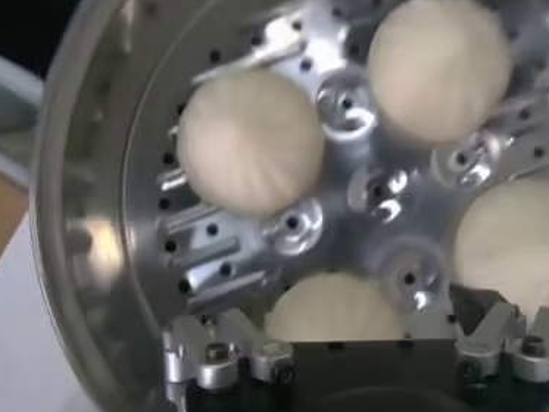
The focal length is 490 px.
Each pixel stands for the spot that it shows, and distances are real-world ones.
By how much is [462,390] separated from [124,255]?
197 millimetres

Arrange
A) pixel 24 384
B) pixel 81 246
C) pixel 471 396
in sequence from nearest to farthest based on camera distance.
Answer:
pixel 471 396, pixel 81 246, pixel 24 384

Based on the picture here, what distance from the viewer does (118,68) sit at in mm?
252

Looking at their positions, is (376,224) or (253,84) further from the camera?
(376,224)

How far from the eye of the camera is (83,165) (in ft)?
0.793

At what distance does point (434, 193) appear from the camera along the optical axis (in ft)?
0.863

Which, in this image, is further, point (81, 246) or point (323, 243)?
point (323, 243)

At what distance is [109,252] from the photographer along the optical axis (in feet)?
0.871

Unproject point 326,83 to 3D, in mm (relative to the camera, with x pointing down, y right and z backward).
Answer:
(-70, 30, -274)

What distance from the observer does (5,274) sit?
1.482ft

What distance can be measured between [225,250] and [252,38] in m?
0.121

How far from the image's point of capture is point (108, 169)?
268 mm

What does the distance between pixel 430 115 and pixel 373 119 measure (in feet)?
0.136

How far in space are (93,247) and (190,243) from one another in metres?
0.053

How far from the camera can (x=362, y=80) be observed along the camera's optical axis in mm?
272

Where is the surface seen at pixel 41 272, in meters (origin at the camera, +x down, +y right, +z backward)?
(0.027, -0.092, -0.213)

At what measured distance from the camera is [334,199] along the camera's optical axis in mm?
271

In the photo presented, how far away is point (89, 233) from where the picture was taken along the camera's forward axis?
242 millimetres

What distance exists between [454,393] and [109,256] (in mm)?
189

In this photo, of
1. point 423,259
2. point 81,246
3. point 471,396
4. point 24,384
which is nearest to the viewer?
point 471,396

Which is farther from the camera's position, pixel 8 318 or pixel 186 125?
pixel 8 318

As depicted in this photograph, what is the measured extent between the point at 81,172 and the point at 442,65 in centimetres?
17.6

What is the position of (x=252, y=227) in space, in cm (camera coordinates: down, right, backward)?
(1.2, -1.1, -27.6)
